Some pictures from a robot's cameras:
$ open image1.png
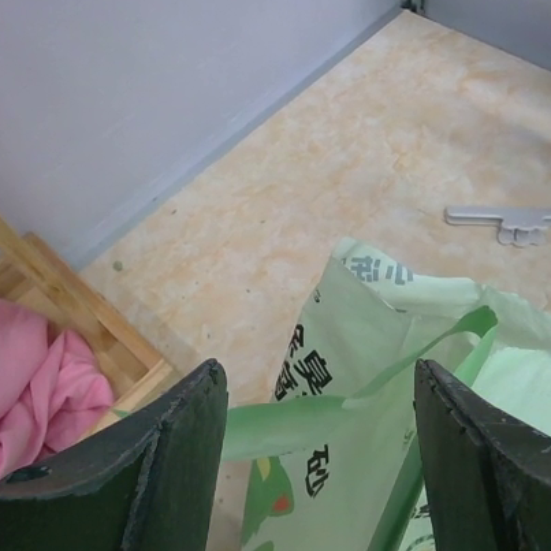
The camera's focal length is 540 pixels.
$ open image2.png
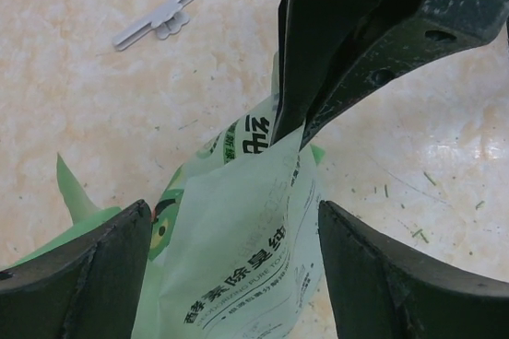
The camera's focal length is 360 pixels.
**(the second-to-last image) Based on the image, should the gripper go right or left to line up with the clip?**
right

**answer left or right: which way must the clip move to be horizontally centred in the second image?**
right

